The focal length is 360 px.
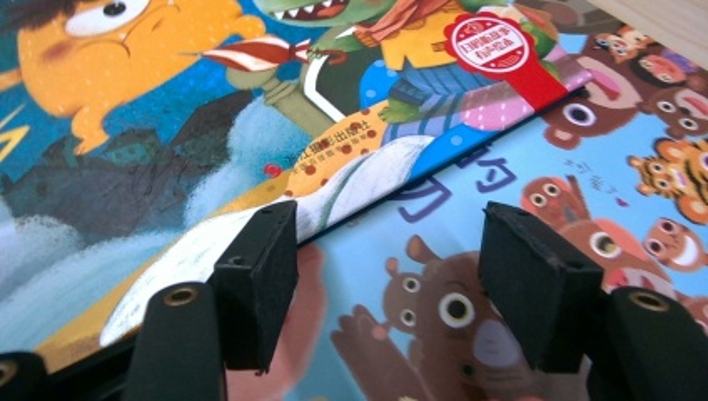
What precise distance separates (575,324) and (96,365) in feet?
0.25

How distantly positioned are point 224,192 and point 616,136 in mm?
139

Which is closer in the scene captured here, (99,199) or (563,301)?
(563,301)

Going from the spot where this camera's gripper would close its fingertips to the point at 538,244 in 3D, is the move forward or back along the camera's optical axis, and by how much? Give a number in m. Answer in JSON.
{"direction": "back", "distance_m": 0.042}

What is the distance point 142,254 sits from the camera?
0.09 metres

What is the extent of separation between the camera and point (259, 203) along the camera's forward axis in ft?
0.32

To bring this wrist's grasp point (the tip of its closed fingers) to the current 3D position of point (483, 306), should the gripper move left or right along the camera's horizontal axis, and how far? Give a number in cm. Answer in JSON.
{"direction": "right", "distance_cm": 2.8}

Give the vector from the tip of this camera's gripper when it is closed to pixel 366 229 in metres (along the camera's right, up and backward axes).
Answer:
(-0.005, -0.003, -0.001)

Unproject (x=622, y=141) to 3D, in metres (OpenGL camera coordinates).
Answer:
(0.099, 0.022, -0.132)

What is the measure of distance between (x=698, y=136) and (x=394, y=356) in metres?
0.14

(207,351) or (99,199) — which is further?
(99,199)

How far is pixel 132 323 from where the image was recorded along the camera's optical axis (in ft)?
0.26

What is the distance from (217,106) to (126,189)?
37 millimetres

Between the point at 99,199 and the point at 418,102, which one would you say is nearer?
the point at 99,199

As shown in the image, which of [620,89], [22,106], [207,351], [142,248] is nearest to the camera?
[207,351]

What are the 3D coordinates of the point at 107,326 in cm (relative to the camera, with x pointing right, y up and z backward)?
(-5.5, -2.8, -8.0)

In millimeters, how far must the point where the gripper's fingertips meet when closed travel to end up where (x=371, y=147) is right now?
23

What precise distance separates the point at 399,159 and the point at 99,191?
85 mm

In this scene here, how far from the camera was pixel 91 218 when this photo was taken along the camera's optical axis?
0.09m

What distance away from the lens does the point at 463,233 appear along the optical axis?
11.4 centimetres

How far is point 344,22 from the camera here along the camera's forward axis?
0.15 metres

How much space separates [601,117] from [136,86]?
0.551 feet

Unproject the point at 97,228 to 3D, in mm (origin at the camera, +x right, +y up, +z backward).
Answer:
(-65, -7, -91)

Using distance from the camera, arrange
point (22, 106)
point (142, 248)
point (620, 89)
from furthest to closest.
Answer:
1. point (620, 89)
2. point (22, 106)
3. point (142, 248)

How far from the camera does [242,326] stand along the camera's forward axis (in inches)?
2.49

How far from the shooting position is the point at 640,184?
0.12m

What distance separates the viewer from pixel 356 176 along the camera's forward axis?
10.5cm
